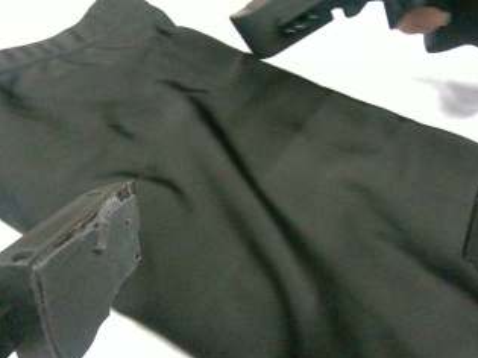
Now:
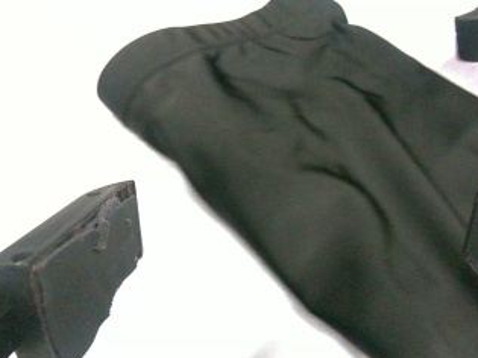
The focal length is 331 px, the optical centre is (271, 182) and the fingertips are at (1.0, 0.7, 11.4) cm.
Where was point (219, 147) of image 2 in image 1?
[8, 169]
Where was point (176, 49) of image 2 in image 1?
out of view
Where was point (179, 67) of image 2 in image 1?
out of view
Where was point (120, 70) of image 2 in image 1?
out of view
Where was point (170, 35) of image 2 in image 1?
out of view
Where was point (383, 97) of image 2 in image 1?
[212, 93]
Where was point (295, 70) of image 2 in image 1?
[111, 81]
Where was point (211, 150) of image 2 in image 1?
out of view
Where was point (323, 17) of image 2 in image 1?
[145, 23]
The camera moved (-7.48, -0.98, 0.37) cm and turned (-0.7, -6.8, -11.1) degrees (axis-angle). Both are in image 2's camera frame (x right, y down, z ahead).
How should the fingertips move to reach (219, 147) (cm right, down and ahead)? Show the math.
Same point in image 1: (8, 169)
Lens distortion: small
With the camera's turn undone = (8, 169) rotated by (0.7, 6.8, 11.1) degrees = (73, 123)
Shift in x = 73 − 219 = -146 px
Pixels from centre = 73 − 271 = -198 px
Depth = (focal length × move right − pixels from centre × move ahead) ÷ shift = (331 × (-7.48) − (-198) × 0.37) ÷ (-146) = (-2475.88 − (-73.26)) ÷ (-146) = -2402.62 ÷ (-146) = 16.5 cm
Right of the camera = (x − centre x) × depth ÷ focal length = (219 − 271) × 16.5 ÷ 331 = -2.6 cm
Down from the camera = (y − centre y) × depth ÷ focal length = (147 − 182) × 16.5 ÷ 331 = -1.7 cm
Offset = (right, down, depth) − fingertips = (-2.6, -1.7, 16.5) − (1.0, 0.7, 11.4) = (-3.6, -2.4, 5.1) cm
If I closed now, would that point be between the fingertips? no
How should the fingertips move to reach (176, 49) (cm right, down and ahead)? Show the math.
Same point in image 1: out of view, so can't triangulate
Depth ≈ 17.3 cm
Right of the camera = (x − centre x) × depth ÷ focal length = (176 − 271) × 17.3 ÷ 331 = -5.0 cm
Down from the camera = (y − centre y) × depth ÷ focal length = (49 − 182) × 17.3 ÷ 331 = -7.0 cm
Offset = (right, down, depth) − fingertips = (-5.0, -7.0, 17.3) − (1.0, 0.7, 11.4) = (-6.0, -7.7, 5.9) cm
If I closed now, would that point be between the fingertips? no
